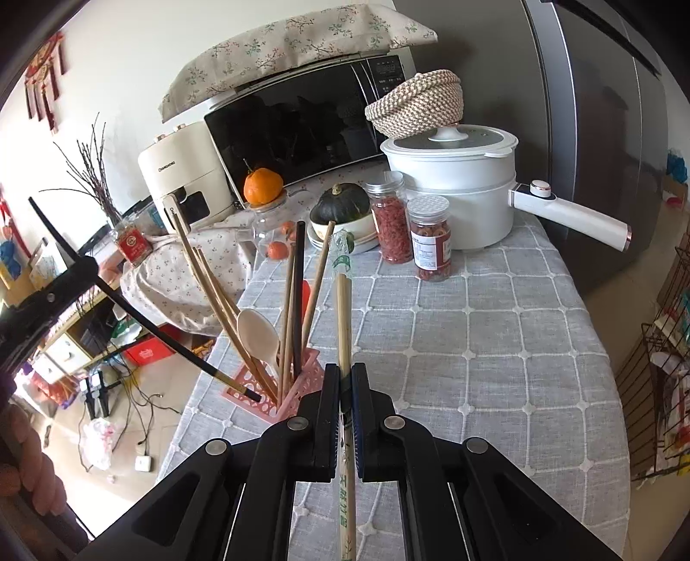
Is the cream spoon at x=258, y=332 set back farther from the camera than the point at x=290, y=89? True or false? False
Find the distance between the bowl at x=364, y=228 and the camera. 0.433 m
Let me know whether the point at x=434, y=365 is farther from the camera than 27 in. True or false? False
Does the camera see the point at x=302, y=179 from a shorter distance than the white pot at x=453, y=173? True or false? False
